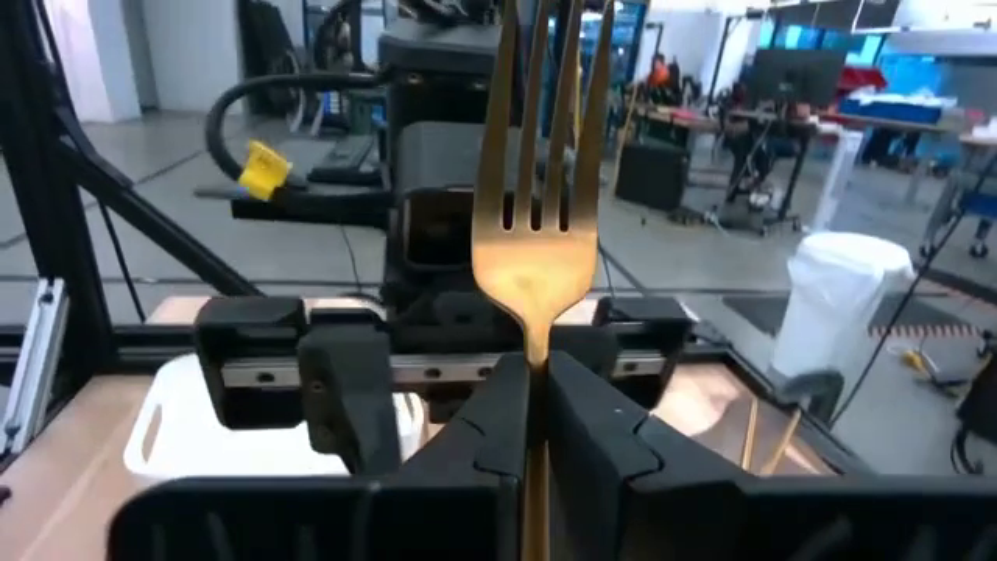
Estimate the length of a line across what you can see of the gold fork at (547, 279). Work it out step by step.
True size ≈ 2.5 cm
Edges: (474, 274), (591, 282)
Size in the image = √((591 − 474)² + (282 − 274)²) = 117 px
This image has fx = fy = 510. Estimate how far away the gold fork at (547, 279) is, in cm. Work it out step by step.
Depth = focal length × true size / size in the image = 510 × 2.5 / 117 = 10.9 cm
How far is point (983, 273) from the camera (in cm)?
347.3
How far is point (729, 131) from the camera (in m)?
4.30
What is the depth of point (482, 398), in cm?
8.1
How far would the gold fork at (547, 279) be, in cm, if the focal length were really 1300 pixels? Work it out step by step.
Depth = focal length × true size / size in the image = 1300 × 2.5 / 117 = 27.8 cm
